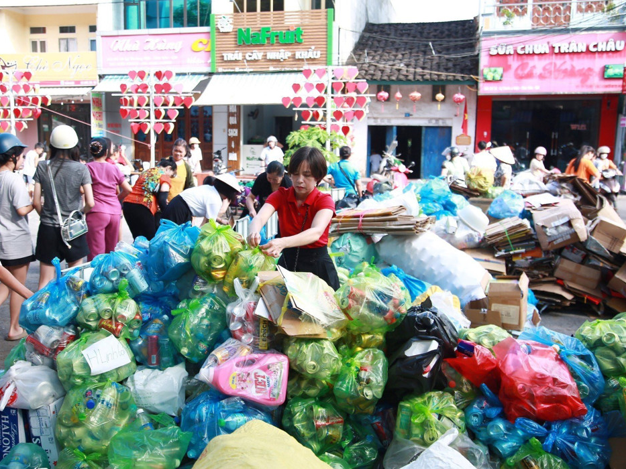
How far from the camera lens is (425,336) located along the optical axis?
2960 mm

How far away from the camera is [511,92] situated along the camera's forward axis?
17.2 meters

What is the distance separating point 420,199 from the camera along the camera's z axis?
699cm

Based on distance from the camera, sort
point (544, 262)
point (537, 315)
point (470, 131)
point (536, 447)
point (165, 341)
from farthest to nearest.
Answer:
point (470, 131), point (544, 262), point (537, 315), point (165, 341), point (536, 447)

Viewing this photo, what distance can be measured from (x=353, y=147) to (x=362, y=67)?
272 centimetres

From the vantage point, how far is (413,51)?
63.1ft

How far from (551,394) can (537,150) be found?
27.0 ft

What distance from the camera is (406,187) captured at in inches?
287

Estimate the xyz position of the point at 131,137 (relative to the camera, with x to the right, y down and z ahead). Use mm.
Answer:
(-6963, -3752, 21483)

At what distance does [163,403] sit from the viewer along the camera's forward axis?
3.08 meters

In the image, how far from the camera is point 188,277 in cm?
366

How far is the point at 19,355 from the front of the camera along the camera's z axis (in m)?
3.41

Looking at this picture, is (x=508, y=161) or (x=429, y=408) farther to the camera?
(x=508, y=161)

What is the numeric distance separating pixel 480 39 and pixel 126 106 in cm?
1089

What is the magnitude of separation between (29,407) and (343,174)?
6.01 m

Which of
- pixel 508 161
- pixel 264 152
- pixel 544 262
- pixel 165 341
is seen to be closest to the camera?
pixel 165 341

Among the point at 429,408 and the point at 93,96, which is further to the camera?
the point at 93,96

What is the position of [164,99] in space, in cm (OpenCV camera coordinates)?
(-367, -334, 1381)

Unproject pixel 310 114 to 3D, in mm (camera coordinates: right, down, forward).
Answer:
(-44, -2621, 12149)

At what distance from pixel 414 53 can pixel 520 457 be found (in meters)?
18.0

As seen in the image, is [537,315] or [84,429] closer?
[84,429]

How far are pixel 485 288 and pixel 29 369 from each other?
3.69 m

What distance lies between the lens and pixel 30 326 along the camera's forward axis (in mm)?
3345
